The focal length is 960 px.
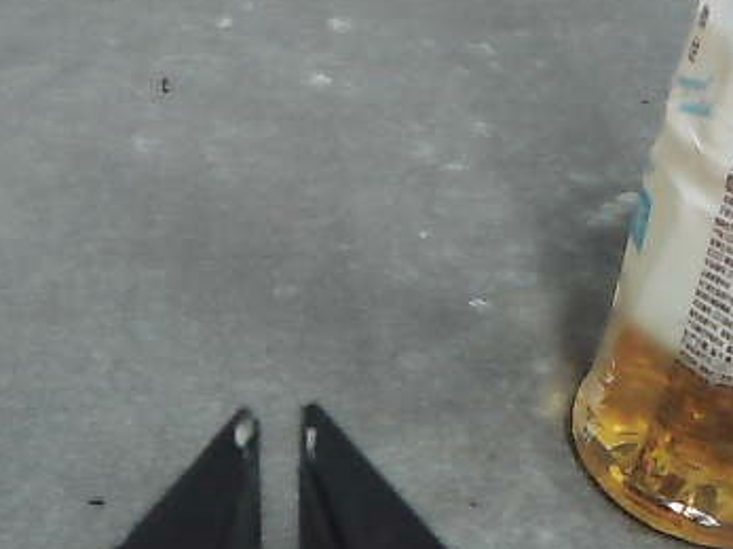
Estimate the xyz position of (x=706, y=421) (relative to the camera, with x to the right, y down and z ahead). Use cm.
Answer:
(8.3, 3.6, 24.8)

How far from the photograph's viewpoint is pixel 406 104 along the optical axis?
455 millimetres

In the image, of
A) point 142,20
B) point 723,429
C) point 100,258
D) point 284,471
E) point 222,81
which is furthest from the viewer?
point 142,20

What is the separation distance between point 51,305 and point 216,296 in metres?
0.055

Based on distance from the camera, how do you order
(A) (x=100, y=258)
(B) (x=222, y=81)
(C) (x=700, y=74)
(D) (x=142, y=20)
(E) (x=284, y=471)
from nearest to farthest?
(C) (x=700, y=74) → (E) (x=284, y=471) → (A) (x=100, y=258) → (B) (x=222, y=81) → (D) (x=142, y=20)

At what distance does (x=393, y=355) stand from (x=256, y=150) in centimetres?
13.4

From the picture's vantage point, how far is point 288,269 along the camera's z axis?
0.344 meters

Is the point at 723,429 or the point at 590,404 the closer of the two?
the point at 723,429

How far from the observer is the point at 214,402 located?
0.288 metres

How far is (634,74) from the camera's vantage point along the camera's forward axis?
1.656 feet

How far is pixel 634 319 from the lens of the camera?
0.827 ft

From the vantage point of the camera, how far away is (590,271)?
14.24 inches

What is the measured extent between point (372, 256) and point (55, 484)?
14.5cm

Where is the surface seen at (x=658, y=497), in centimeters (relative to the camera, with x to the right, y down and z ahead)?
(7.5, 5.7, 26.2)

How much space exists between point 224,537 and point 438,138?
355 millimetres

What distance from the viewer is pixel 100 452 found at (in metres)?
0.268

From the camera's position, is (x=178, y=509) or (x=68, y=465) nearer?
(x=178, y=509)

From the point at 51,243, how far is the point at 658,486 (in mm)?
215

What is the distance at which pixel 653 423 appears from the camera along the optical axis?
0.256 meters

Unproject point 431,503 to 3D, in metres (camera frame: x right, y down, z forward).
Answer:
(0.017, 0.062, 0.268)

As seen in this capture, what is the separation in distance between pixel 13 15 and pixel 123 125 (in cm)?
13.7

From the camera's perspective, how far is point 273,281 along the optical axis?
0.337m

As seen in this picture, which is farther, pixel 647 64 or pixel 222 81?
pixel 647 64
